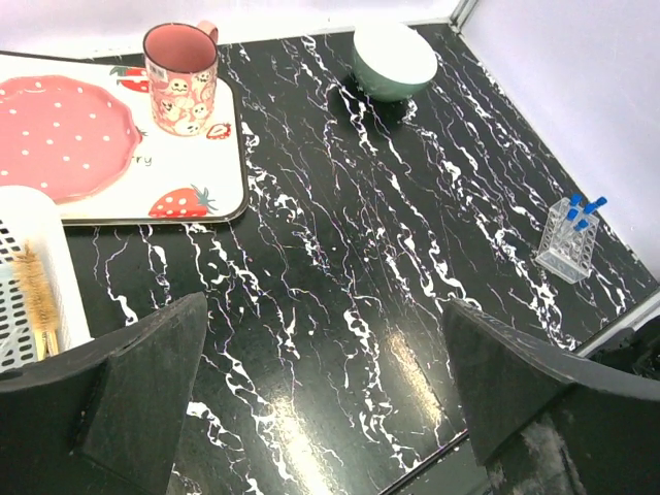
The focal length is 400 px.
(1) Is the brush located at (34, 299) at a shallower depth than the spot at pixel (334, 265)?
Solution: Yep
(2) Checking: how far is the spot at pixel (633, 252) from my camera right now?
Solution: 75.3 cm
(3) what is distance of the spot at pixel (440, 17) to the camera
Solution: 92.6 cm
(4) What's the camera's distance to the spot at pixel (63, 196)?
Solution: 47.8 cm
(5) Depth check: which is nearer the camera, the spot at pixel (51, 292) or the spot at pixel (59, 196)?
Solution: The spot at pixel (51, 292)
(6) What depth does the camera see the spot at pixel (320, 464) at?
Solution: 44.4 cm
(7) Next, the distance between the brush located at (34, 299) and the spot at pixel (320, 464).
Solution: 34.2 cm
